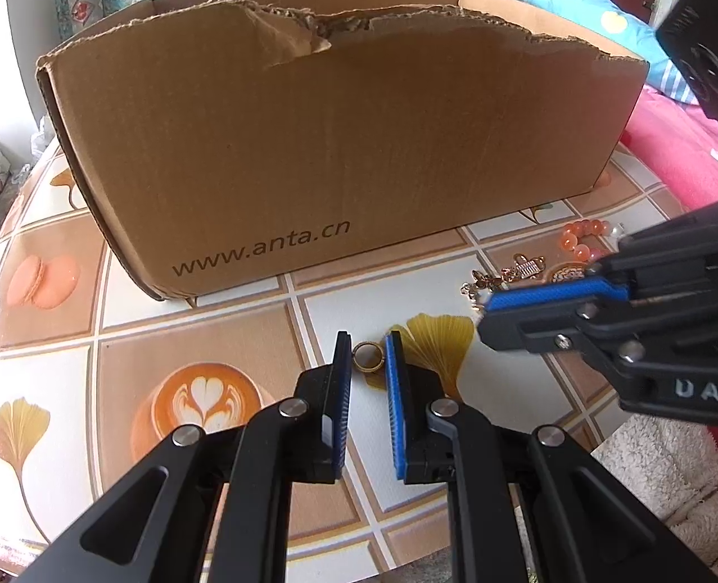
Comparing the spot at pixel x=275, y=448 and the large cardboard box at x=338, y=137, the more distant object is the large cardboard box at x=338, y=137.
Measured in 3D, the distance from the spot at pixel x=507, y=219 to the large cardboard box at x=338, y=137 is 0.125 m.
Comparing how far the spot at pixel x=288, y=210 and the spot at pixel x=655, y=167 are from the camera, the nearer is the spot at pixel x=288, y=210.
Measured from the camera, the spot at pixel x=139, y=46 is 0.056 m away.
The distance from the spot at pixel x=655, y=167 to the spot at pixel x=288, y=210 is 0.374 m.
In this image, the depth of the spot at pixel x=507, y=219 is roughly 0.187 m.
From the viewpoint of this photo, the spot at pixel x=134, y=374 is 0.118 m away.
